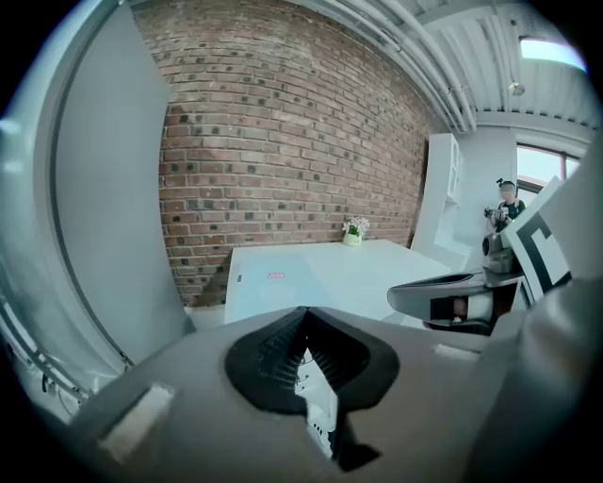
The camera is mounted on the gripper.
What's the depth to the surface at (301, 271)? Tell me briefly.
Somewhere near 468 millimeters.
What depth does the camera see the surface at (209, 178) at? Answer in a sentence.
I'd estimate 556 millimeters.
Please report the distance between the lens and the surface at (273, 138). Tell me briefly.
Around 606 millimeters.
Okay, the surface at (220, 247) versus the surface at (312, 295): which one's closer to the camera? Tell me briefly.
The surface at (312, 295), it seems.
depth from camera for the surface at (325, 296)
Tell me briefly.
367 millimeters, roughly.
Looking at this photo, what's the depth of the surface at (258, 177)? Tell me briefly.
647 millimeters or so.
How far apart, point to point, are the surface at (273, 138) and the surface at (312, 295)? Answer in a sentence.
They're about 711 millimeters apart.
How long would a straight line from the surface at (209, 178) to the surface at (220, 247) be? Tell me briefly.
Around 344 millimeters, point to point.
